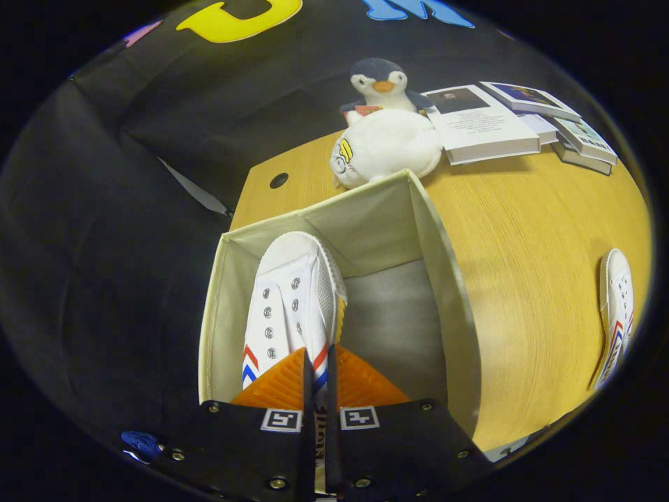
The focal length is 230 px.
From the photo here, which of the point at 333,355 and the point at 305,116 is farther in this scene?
the point at 305,116

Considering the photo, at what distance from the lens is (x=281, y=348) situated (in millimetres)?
133

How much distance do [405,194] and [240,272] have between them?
17.5 centimetres

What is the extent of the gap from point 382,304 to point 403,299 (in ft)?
0.095

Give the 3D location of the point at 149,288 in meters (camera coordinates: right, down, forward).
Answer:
(-0.598, 0.135, 0.555)

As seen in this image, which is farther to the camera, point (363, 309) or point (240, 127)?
point (240, 127)

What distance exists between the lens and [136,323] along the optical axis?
18.85 inches

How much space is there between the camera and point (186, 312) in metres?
0.662

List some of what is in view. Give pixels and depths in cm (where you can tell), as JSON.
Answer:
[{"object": "table", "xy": [536, 244]}, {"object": "penguin plush", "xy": [382, 84]}, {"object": "white plush toy", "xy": [386, 146], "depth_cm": 29.3}, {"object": "cream fabric storage box", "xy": [438, 279]}, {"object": "white sneaker", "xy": [292, 293], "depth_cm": 15.2}]

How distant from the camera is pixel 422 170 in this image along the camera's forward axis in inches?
12.00

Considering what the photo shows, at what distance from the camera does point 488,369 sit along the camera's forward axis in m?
0.195

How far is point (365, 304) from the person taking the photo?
0.985 ft

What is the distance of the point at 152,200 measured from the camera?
0.595 metres

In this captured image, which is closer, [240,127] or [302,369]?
[302,369]

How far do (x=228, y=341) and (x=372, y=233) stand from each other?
0.595ft

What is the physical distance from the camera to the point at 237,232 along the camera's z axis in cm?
21.0

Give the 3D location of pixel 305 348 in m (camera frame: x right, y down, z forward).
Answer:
(-0.017, 0.068, 0.127)

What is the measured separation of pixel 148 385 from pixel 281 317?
2.490ft
